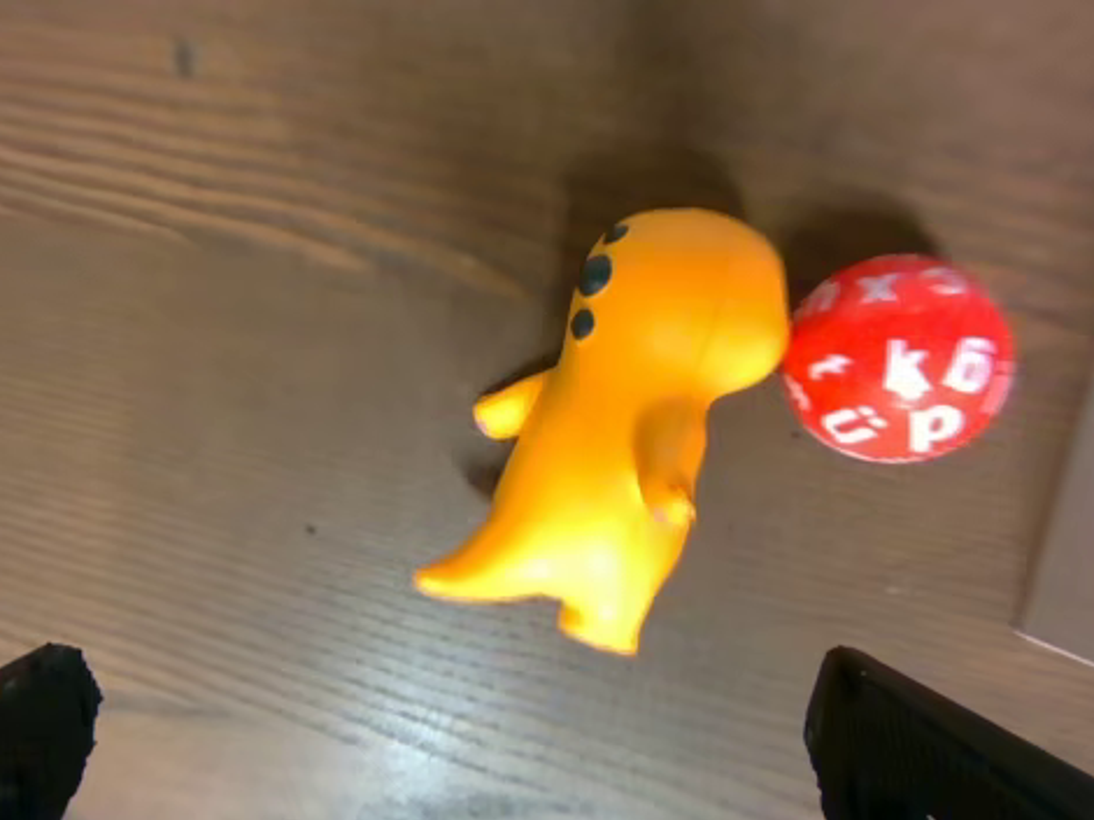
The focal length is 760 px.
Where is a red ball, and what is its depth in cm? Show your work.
Pixel: (899, 364)
Edge pixels: (850, 267), (943, 453)
Span in the image = √((943 - 850)² + (453 - 267)²) = 208 px
Real span ≈ 6.1 cm
Distance = focal length × real span / span in the image = 760 × 6.1 / 208 = 22.3 cm
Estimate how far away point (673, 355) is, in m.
0.22
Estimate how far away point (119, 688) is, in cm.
30.0
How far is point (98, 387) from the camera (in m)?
0.30
